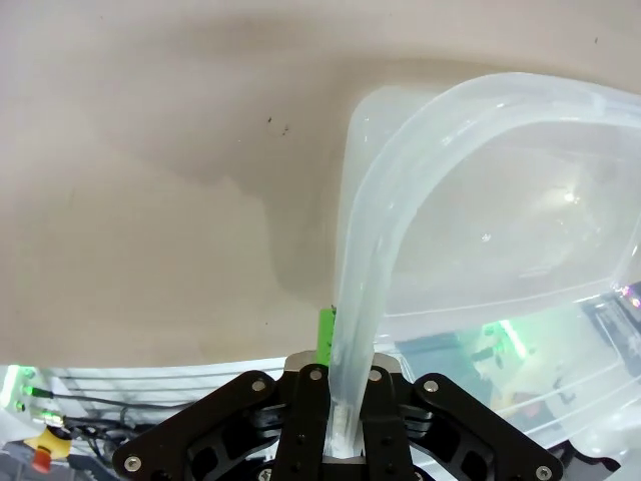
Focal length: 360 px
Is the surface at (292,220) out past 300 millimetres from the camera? nope
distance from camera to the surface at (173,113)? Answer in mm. I'd say 140 millimetres.
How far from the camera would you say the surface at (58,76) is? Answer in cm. Its depth is about 11.3 centimetres.
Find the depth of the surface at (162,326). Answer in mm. Around 204 millimetres.
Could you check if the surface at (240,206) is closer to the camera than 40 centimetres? yep
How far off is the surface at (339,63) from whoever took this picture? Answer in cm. Looks like 15.2 centimetres.
